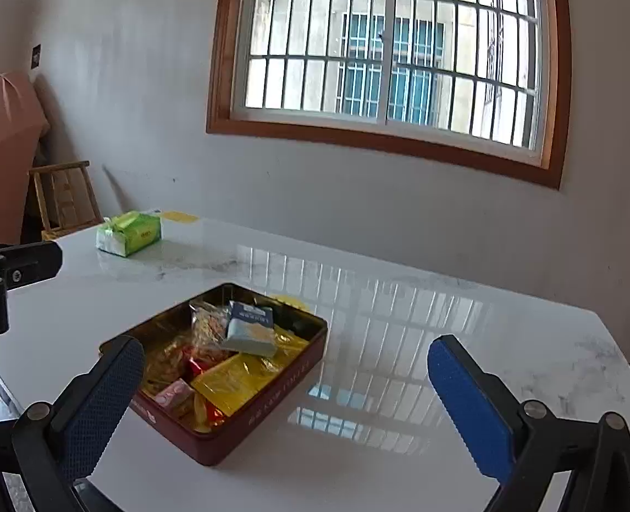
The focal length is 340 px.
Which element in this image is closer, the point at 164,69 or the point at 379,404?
the point at 379,404

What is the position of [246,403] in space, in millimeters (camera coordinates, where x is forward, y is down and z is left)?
(284, 135, 60)

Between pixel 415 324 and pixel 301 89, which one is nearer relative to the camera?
pixel 415 324

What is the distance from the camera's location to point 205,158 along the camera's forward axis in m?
1.465

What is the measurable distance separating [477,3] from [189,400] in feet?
5.612

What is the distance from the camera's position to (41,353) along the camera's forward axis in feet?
1.073

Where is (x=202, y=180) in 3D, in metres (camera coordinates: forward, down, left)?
(1.505, -0.354, 0.529)

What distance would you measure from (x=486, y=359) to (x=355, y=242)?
94.9 centimetres

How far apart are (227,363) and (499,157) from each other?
120.0 centimetres

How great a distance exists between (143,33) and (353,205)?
142.9cm

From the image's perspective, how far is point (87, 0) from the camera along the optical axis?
134.7 cm

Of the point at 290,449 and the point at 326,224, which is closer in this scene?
the point at 290,449

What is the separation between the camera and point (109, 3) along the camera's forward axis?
132.1cm

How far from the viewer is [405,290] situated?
656 millimetres

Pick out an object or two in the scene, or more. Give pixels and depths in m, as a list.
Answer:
- tin (222, 372): 0.329 m
- table (398, 416): 0.348 m
- tissue pack (128, 233): 0.637 m

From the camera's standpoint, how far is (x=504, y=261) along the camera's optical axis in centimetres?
121.5

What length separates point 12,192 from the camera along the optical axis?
1522 millimetres

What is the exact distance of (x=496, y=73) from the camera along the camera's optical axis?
117.2 cm
